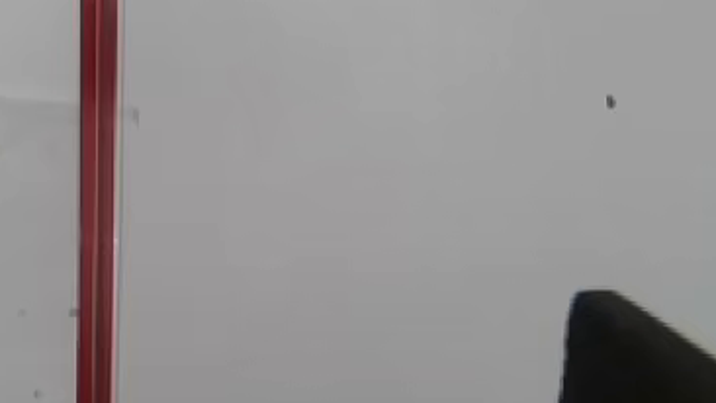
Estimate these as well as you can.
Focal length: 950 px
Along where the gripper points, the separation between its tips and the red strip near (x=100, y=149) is 157 mm.
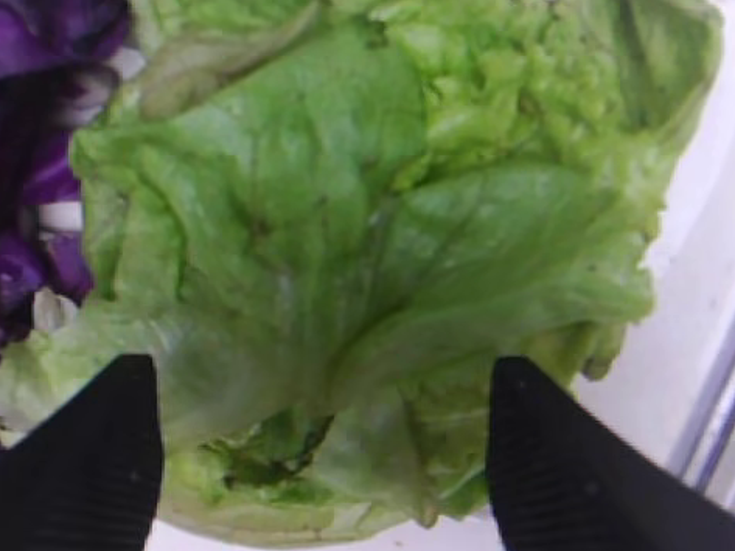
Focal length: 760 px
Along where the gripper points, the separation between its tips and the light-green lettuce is 15 mm.
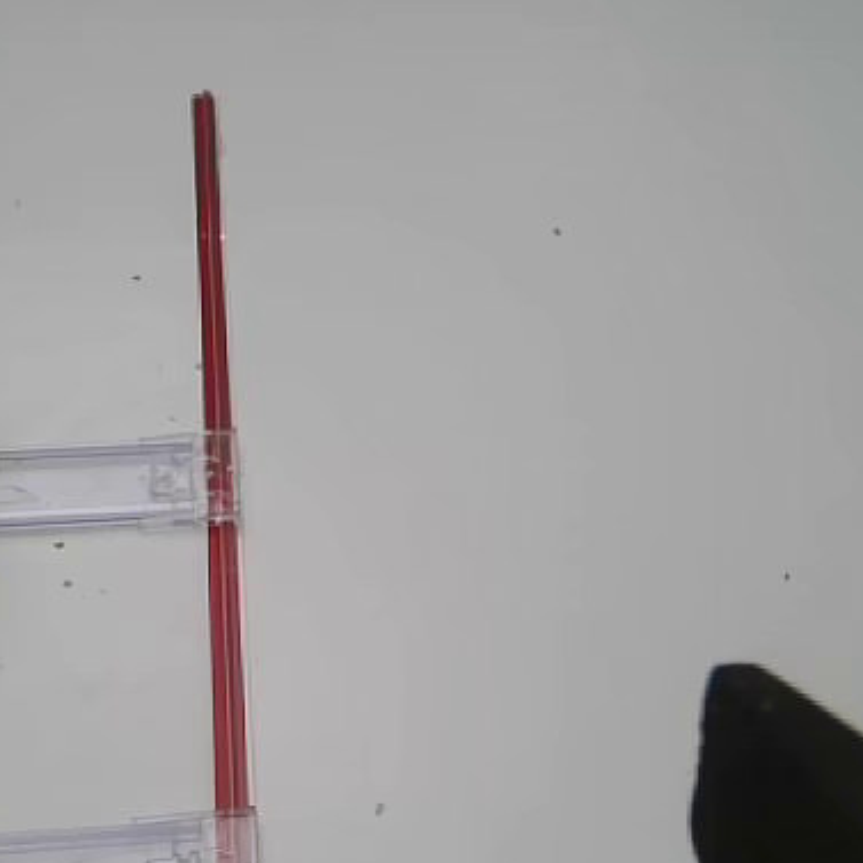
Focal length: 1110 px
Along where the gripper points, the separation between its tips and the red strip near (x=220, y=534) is 256 mm.
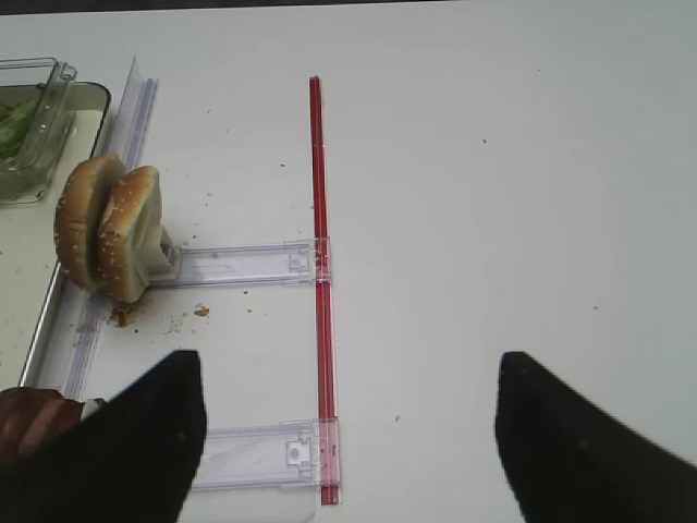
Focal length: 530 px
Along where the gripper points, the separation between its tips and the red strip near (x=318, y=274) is 266 mm.
